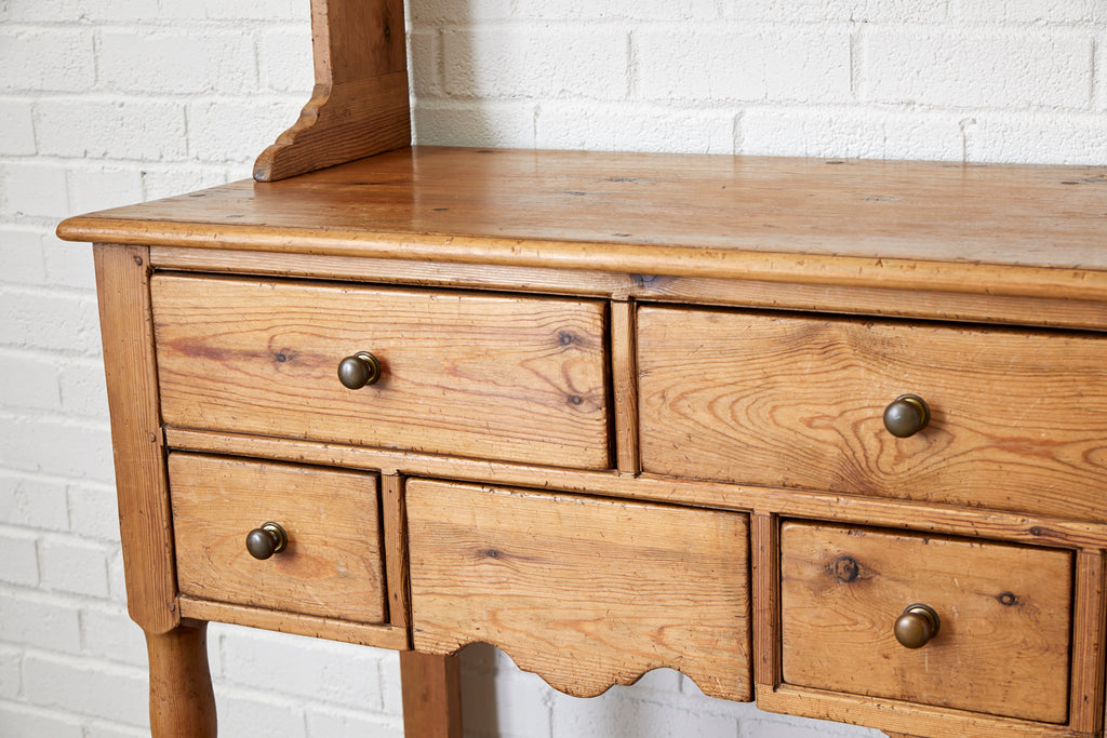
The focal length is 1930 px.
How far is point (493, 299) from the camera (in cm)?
149.3
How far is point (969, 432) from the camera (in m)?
1.393
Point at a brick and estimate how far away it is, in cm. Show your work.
Pixel: (978, 68)
Edges: (866, 64), (1090, 74)
Size in pixels = √((1090 − 866)² + (74 − 64)²) = 224 px
Physical size ≈ 21.0 cm
Distance from the camera = focal length × physical size / size in pixels = 1930 × 21.0 / 224 = 180.9 cm
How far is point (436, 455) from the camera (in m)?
1.549
